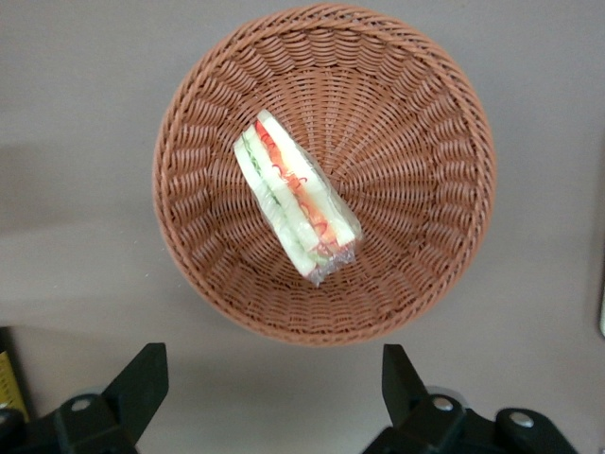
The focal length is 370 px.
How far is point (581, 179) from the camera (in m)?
0.363
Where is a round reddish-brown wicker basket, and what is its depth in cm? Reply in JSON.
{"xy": [389, 117], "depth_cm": 33.3}
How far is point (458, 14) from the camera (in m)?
0.324
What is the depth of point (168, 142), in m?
0.301
